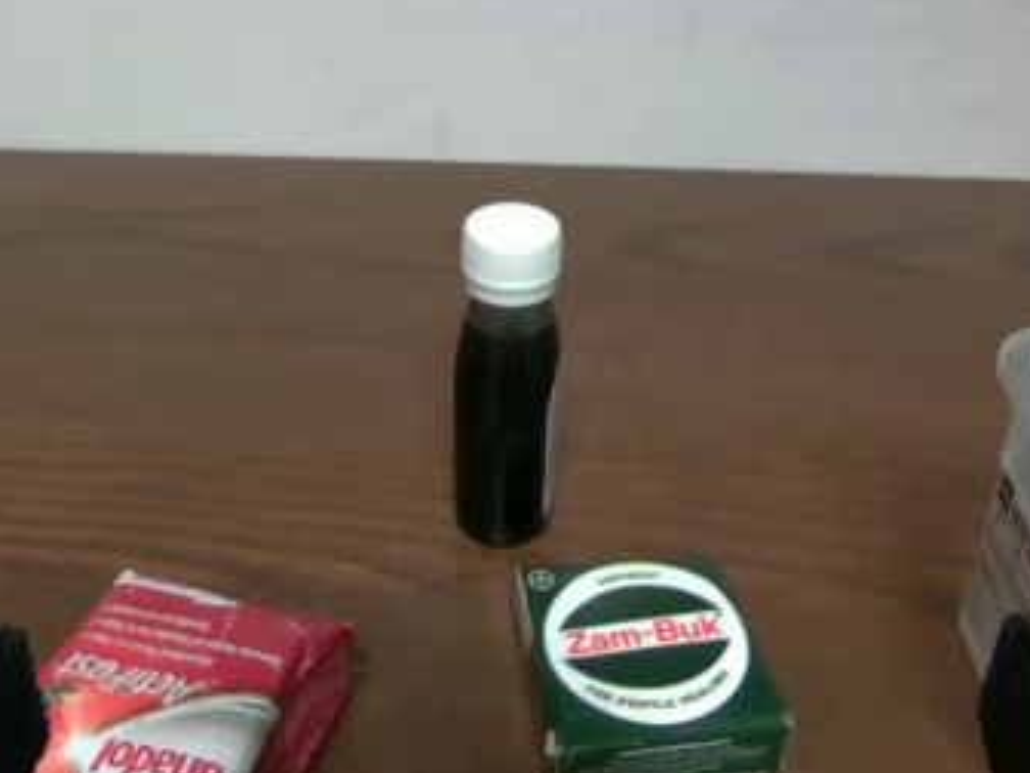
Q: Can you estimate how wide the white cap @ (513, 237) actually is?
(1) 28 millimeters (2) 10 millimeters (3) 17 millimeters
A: 1
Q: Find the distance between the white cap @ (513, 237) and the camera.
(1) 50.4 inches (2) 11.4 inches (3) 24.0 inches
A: 2
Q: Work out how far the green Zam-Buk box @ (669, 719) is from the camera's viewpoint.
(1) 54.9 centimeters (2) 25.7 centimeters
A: 2
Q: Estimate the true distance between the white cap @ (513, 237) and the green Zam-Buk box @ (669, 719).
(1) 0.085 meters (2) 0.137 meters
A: 2
